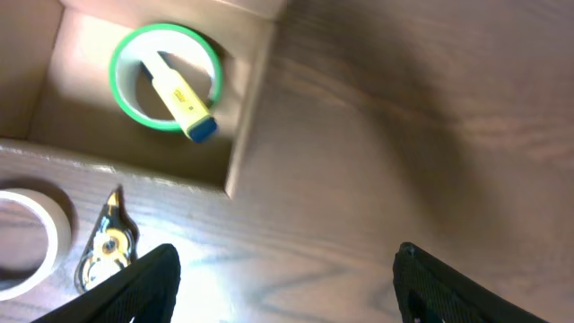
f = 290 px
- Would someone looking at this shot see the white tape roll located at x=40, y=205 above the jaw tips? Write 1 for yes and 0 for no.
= 1
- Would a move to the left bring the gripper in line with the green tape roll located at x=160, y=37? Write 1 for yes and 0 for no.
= 1
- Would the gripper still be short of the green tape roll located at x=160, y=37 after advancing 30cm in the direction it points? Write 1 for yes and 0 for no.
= 0
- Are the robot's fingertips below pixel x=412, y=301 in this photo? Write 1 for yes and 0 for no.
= 0
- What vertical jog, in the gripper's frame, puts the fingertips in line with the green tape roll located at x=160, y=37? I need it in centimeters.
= 6.4 up
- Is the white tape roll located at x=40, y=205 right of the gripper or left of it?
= left
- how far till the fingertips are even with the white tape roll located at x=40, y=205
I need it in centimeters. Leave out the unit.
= 14.0
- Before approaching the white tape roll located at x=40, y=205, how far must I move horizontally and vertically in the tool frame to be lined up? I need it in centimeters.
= 21.5 to the left, then 7.0 down
